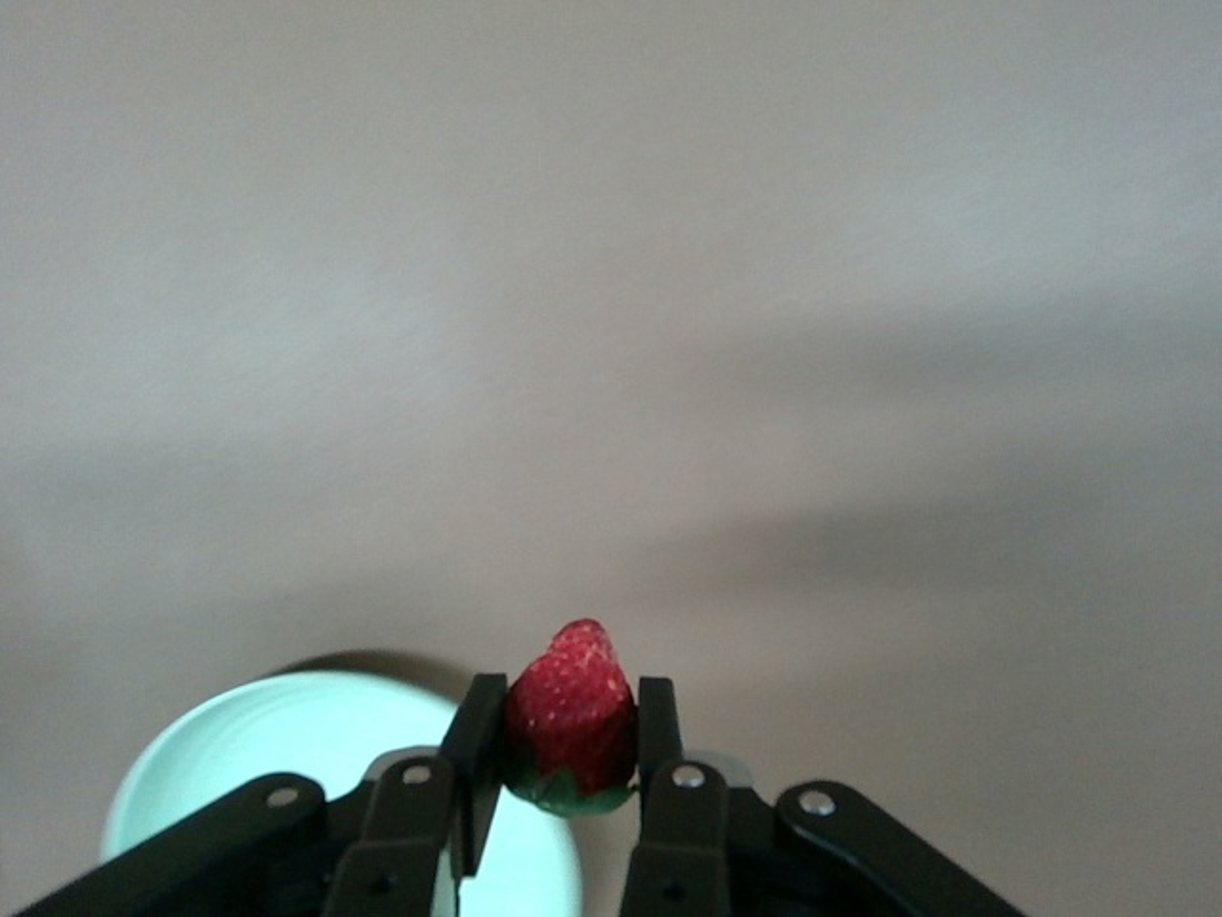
How wide is the strawberry where the fingers would close on it? Reply in plain English.
Answer: I'd put it at 2.7 cm.
Report the longest visible dimension of the strawberry. Reply in plain English.
Answer: About 3.7 cm, I think.
Please estimate how far the strawberry at (571, 711) lies from the plate at (230, 755). Reply in plain English.
Answer: It comes to 25.5 cm.
what depth is the plate at
Reply in plain English.
Answer: It's roughly 32.1 cm from the lens.
What's the distance to the strawberry from the camera position? Reply in plain English.
Answer: Its depth is about 14.0 cm.
